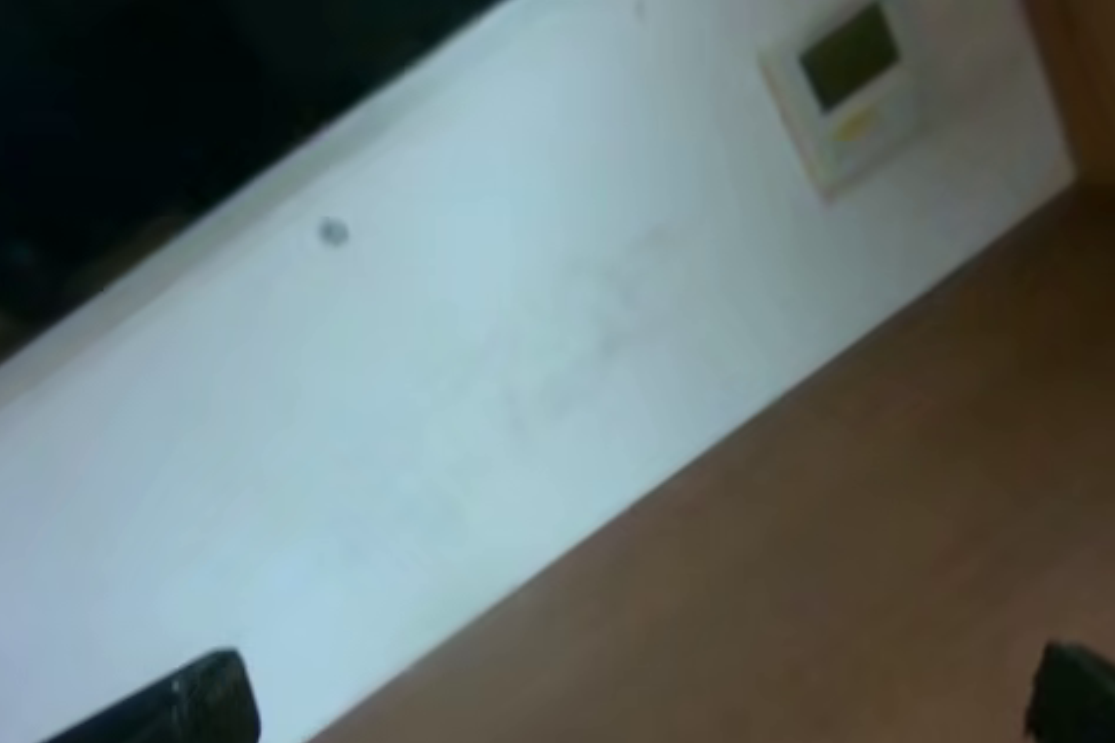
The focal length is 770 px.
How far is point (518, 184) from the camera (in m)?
0.570
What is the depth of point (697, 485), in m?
0.650
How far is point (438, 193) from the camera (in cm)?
55.8
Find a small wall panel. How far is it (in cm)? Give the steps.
Position in the image: (848, 78)
Edge pixels: (789, 131), (922, 35)
Span in pixels = √((922 - 789)² + (131 - 35)²) = 164 px
Real span ≈ 13.3 cm
Depth = focal length × real span / span in pixels = 770 × 13.3 / 164 = 62.4 cm
